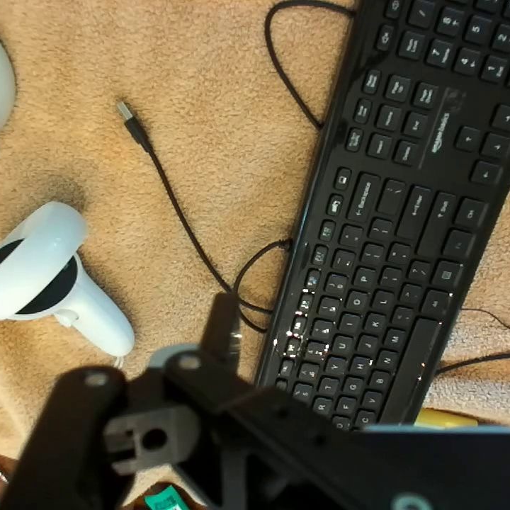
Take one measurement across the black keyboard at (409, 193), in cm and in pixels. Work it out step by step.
Real span ≈ 13.6 cm
Opposite edges: (316, 155), (493, 227)
Apparent span = √((493 − 316)² + (227 − 155)²) = 191 px
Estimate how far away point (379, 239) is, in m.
0.367
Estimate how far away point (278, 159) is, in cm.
37.0
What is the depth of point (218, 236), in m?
0.392
